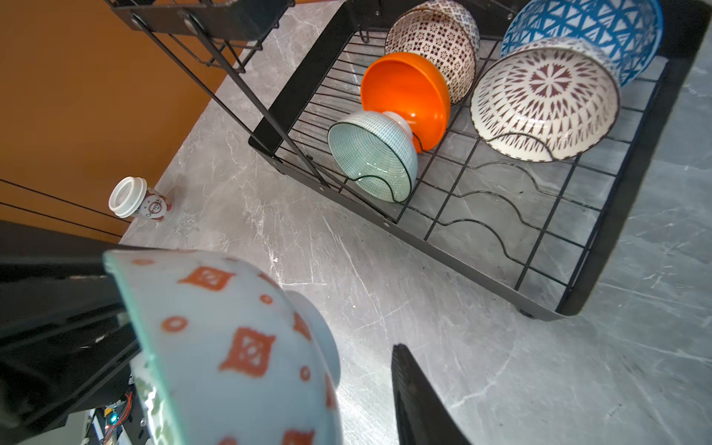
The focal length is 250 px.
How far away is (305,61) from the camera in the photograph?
387mm

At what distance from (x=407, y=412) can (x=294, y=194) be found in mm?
348

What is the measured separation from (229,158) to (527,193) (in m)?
0.49

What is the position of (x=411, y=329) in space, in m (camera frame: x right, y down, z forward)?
(0.069, 0.115, 0.268)

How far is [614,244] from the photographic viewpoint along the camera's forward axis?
0.17 metres

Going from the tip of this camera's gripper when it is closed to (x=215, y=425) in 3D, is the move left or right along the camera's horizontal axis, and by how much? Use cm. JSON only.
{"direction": "left", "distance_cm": 2.2}

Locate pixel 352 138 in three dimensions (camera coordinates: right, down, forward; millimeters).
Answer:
(6, -85, 297)

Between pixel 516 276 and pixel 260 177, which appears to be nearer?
pixel 516 276

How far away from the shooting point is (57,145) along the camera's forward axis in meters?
0.46

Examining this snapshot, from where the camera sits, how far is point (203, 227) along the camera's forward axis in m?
0.45

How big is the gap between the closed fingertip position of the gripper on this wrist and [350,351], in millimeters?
211

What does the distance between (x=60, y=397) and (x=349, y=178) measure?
0.943ft

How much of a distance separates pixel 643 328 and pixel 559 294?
0.185ft

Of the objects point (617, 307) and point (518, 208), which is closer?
point (617, 307)

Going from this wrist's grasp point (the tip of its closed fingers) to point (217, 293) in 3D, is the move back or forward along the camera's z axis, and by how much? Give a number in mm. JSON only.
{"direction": "back", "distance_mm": 31}

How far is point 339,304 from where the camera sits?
1.007 ft

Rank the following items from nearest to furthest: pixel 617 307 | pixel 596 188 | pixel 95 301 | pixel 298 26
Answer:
1. pixel 95 301
2. pixel 617 307
3. pixel 596 188
4. pixel 298 26

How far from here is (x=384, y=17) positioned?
1.331 feet

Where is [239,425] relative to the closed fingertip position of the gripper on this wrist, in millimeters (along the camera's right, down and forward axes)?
(-19, -14, -48)

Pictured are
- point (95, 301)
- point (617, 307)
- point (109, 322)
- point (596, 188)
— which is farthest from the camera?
point (596, 188)

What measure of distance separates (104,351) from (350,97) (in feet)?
1.35

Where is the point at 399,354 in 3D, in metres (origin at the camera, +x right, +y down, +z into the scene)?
(0.018, 0.045, 0.087)

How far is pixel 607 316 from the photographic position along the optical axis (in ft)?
0.70

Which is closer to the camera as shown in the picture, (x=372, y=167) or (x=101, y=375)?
(x=101, y=375)

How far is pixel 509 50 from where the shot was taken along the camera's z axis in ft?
0.90

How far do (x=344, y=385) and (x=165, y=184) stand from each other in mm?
534

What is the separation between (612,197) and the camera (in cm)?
21.7
